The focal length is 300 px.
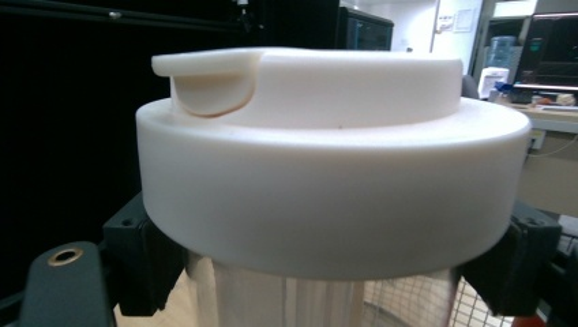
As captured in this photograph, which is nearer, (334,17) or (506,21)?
(334,17)

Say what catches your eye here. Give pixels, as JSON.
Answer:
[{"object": "white lid", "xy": [327, 169]}]

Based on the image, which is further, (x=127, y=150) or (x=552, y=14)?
(x=552, y=14)

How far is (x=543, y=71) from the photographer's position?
4.775 feet

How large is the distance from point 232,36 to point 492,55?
3.703 meters

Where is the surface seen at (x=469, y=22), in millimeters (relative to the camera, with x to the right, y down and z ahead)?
(2283, -1775, 3703)

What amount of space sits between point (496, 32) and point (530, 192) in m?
3.209

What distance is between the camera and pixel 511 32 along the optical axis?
11.331 feet

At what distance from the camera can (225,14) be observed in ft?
3.975

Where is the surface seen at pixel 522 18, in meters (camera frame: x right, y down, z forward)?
(2.683, -1.660, 3.369)

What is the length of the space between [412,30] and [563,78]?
114.04 inches

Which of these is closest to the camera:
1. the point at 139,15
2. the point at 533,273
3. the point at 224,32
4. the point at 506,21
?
the point at 533,273

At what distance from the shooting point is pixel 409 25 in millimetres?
3929

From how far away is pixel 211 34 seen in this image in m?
1.188

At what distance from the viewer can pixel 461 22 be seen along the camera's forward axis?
3.752 meters

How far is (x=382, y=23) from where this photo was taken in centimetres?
158.5

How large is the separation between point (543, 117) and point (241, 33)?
1289 millimetres

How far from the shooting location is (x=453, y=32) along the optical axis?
3831mm
